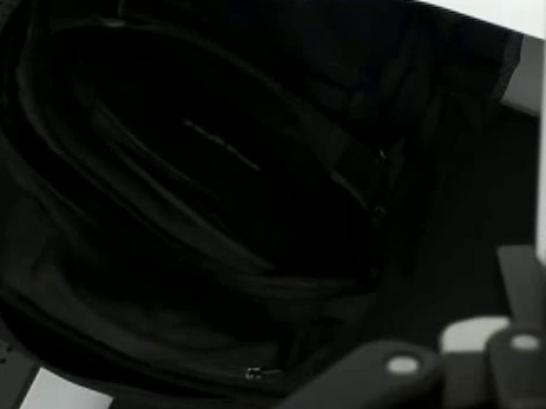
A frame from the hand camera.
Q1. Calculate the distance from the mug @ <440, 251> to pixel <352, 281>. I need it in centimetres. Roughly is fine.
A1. not in this picture

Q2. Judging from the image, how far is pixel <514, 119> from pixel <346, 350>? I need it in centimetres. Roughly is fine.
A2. 31 cm

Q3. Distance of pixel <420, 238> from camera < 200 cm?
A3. yes

